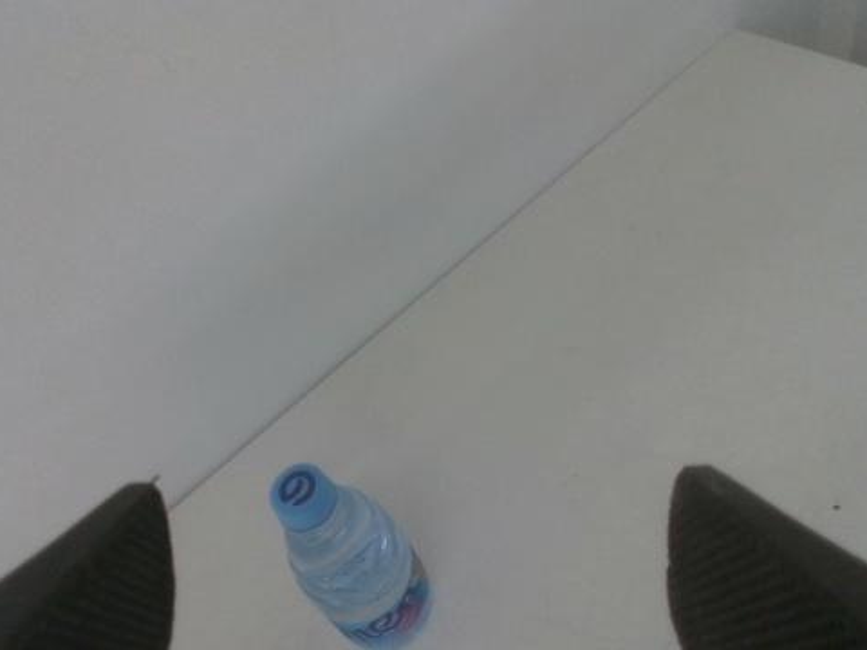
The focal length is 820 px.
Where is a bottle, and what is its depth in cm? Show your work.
Position in the image: (345, 564)
Opposite edges: (303, 592), (390, 516)
Apparent size = √((390 − 303)² + (592 − 516)²) = 116 px
True size ≈ 6.4 cm
Distance from the camera = focal length × true size ÷ apparent size = 820 × 6.4 ÷ 116 = 45.2 cm
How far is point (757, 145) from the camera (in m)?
0.693
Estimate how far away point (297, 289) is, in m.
0.609
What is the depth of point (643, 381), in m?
0.589
